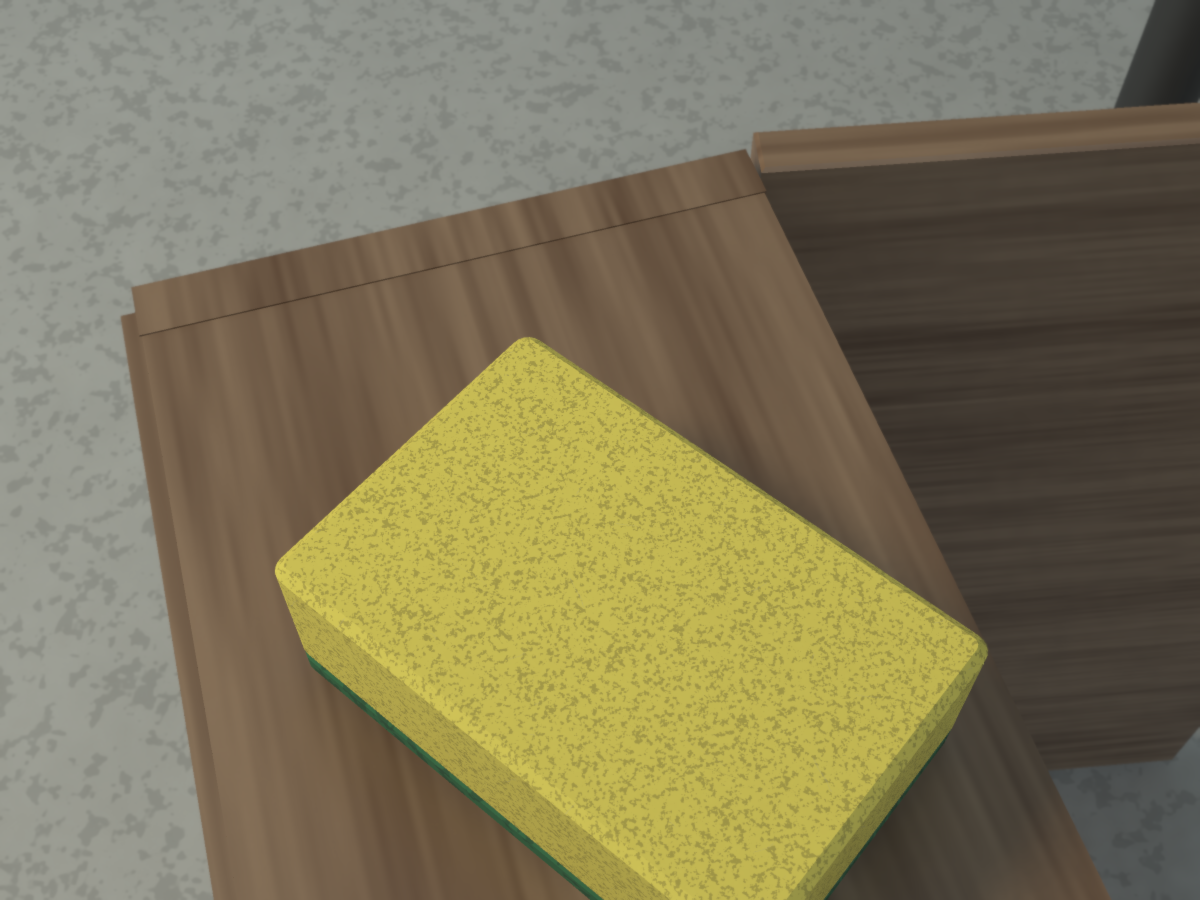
**how far away is the point at (189, 629) from the camera in this shot
Report lengths in centimetres.**
29.8 centimeters

**The point at (487, 491) farther than the point at (686, 868) by, in centimetres?**
3.8 centimeters

**Taking the point at (711, 733) as the closer one, how much farther is the point at (112, 767), in centimetres?**
50.4 centimeters

**distance camera the point at (1070, 705)
Report lengths in centimetres.**
67.3 centimeters

**quick q: the sponge at (626, 644) under 10 centimeters from the cam?**
no

